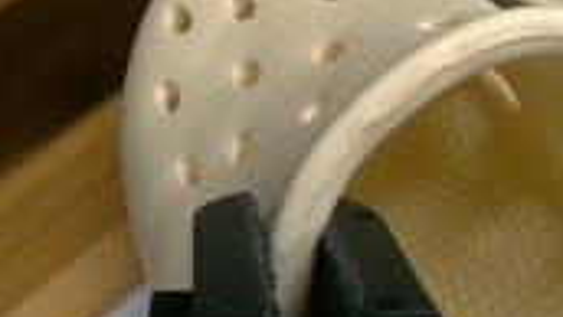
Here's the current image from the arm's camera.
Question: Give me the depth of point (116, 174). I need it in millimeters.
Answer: 261 millimeters

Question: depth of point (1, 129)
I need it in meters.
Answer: 0.28 meters

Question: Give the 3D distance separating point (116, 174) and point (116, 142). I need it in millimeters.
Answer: 16 millimeters

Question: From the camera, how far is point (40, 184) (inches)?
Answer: 10 inches

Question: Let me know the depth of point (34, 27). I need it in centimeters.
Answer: 32 centimeters

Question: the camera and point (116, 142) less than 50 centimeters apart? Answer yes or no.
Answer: yes

